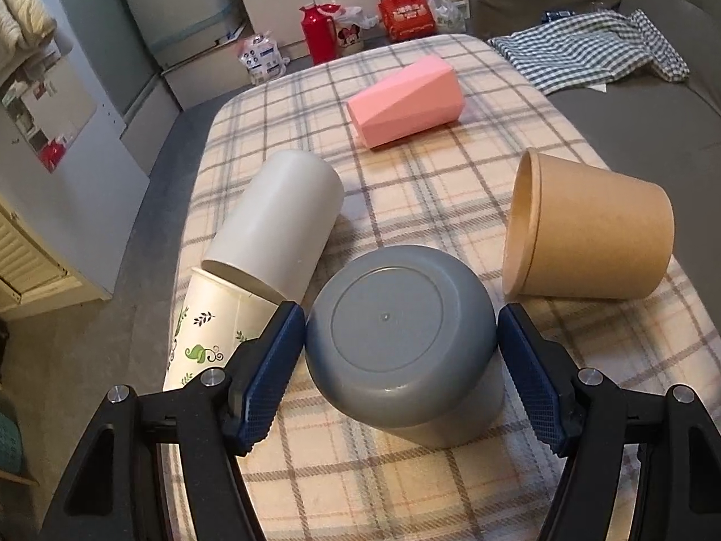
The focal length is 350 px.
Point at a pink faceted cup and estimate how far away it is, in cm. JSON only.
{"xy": [408, 103], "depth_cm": 29.0}
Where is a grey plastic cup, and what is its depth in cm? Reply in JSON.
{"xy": [402, 335], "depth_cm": 9.6}
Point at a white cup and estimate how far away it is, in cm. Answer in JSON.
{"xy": [278, 222], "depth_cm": 20.4}
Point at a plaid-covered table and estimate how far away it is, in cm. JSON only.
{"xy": [414, 499], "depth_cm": 14.6}
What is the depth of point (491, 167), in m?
0.288
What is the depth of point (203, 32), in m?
1.389
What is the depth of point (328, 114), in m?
0.377
